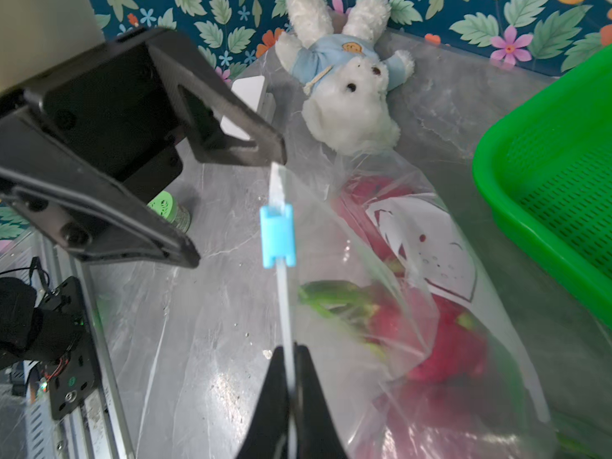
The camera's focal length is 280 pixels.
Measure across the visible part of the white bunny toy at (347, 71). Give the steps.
Actual size ≈ 20.1 cm
Endpoints: (279, 59), (403, 82)
Apparent size = √((403 - 279)² + (82 - 59)²) = 126 px
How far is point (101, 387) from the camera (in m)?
0.390
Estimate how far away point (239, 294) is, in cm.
39.3
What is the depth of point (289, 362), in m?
0.082
